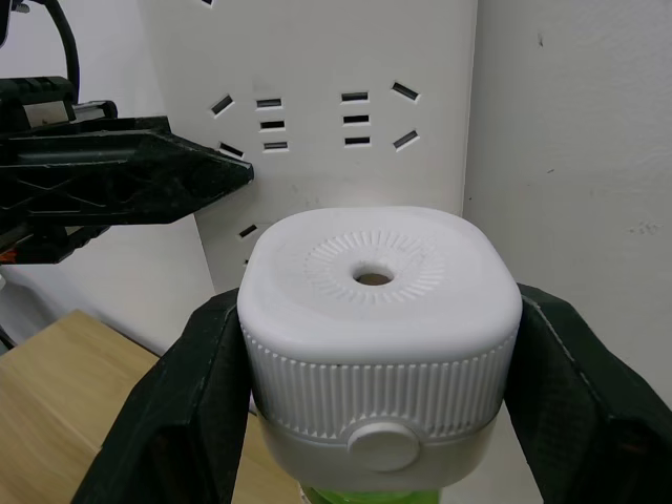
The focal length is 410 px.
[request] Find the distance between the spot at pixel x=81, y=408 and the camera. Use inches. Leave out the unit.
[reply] 15.5
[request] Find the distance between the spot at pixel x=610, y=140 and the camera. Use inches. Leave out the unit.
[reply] 4.7
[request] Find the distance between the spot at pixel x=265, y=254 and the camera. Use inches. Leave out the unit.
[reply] 3.6
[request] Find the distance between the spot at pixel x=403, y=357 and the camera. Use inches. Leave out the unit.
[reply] 2.6
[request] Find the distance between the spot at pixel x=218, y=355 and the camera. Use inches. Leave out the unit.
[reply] 2.7
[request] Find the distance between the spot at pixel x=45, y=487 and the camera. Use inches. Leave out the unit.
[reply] 13.0
